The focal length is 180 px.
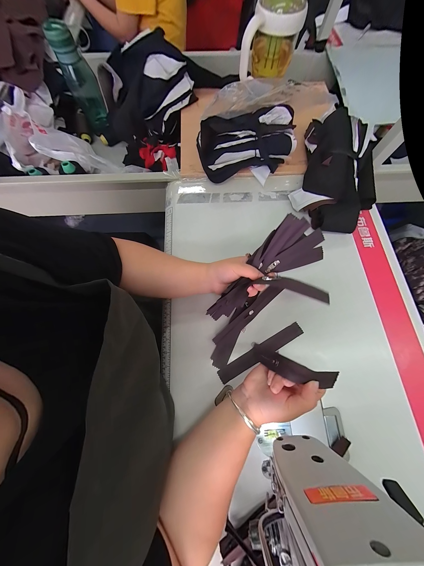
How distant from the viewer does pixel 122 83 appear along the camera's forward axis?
1.783ft

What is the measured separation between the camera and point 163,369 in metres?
0.356

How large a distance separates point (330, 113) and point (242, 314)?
1.767 ft

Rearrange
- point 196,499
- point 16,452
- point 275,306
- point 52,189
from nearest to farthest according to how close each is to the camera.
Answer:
1. point 16,452
2. point 196,499
3. point 275,306
4. point 52,189

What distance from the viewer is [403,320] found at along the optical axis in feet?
1.207

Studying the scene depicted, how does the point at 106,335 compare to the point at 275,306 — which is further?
the point at 275,306

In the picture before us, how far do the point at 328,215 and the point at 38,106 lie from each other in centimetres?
91.5

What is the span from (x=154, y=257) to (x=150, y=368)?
0.643 ft

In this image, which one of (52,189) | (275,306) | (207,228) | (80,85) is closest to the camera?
(275,306)

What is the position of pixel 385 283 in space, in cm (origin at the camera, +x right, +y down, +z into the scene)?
(38.7, 0.2, 39.7)

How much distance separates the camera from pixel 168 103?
20.82 inches

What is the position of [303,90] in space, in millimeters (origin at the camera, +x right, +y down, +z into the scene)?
(203, -430, 397)

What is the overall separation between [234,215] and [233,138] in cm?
16.3

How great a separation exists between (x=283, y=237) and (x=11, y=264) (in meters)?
0.334

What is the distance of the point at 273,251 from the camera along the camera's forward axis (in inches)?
12.01

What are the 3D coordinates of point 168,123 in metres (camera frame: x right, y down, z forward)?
(-0.140, -0.508, 0.568)

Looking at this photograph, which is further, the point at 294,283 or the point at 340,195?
the point at 340,195

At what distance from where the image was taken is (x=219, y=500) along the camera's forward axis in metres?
0.230

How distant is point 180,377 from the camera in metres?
0.339

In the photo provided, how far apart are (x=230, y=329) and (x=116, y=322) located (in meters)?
0.216

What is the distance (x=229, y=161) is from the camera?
42.9 cm

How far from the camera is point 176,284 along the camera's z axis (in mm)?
336

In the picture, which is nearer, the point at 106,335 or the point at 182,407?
the point at 106,335
